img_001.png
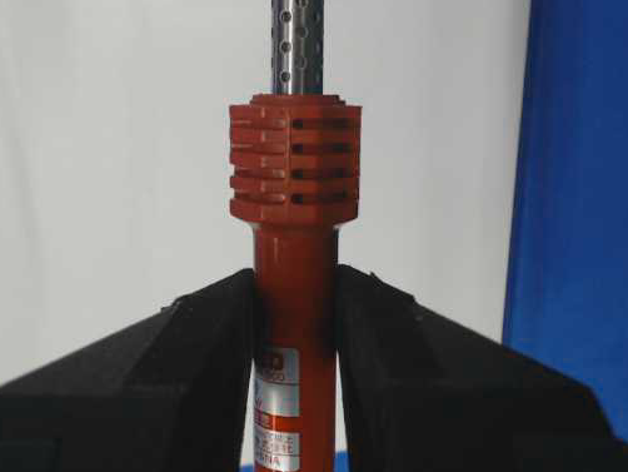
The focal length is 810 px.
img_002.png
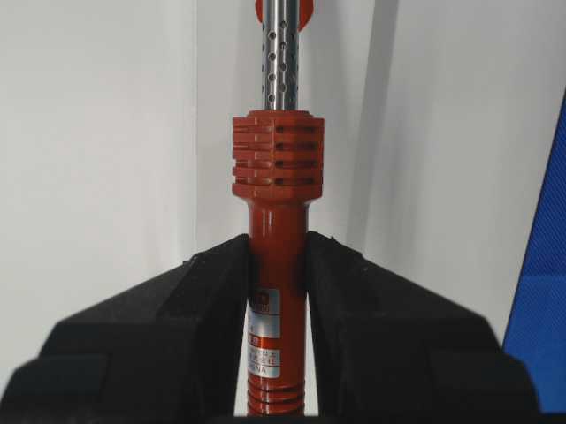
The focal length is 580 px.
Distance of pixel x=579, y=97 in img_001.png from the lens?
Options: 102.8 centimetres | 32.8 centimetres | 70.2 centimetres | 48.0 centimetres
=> 32.8 centimetres
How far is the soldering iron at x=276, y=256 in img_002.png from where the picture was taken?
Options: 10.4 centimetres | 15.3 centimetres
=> 15.3 centimetres
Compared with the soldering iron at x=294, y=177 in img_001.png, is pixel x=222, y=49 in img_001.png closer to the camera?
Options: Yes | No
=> No
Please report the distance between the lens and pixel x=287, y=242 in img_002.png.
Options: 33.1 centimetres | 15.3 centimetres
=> 15.3 centimetres
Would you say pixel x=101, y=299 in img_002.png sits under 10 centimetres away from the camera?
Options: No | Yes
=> No
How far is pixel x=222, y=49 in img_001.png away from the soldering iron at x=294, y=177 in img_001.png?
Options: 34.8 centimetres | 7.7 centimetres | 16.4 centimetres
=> 16.4 centimetres
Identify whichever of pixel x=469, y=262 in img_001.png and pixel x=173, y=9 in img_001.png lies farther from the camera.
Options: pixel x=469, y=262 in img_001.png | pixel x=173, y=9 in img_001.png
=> pixel x=469, y=262 in img_001.png
